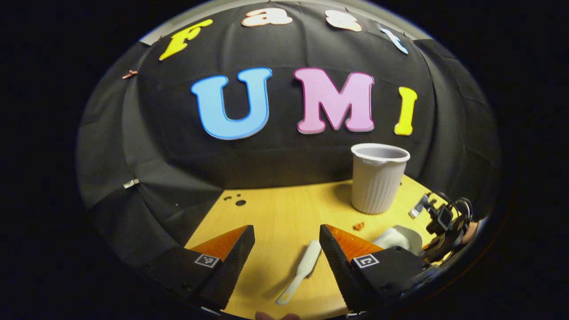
Camera distance of point 184,131? Use inches. Round it.
Answer: approx. 18 inches
How much distance separates the camera from point 375,203? Use inches. Round it.
Answer: approx. 15 inches
How far is point 207,164 from where the picture was taken? Use inches. Round it.
Answer: approx. 21 inches
